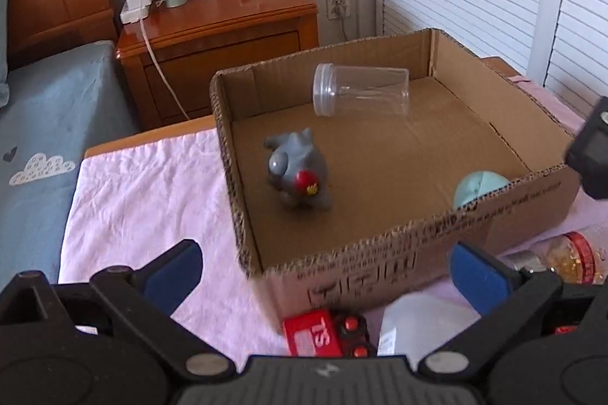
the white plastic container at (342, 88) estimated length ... 92 mm
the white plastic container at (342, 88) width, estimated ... 46 mm
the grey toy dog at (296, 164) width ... 44 mm
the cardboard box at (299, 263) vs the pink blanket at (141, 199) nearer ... the cardboard box
